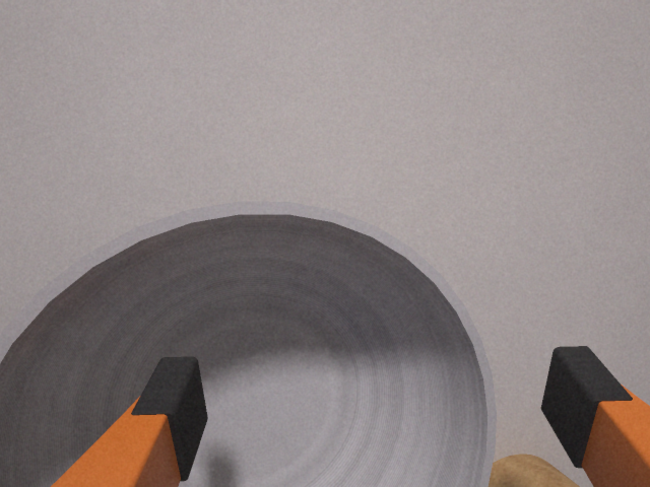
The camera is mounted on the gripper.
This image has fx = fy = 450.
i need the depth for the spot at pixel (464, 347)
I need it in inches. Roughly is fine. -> 5 in.
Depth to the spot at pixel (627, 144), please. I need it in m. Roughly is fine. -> 0.18 m.
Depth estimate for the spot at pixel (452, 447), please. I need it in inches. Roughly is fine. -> 5 in.
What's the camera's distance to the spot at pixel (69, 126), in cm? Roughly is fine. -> 13 cm.
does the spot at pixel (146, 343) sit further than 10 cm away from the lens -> Yes.
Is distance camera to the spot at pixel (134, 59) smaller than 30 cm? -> Yes.
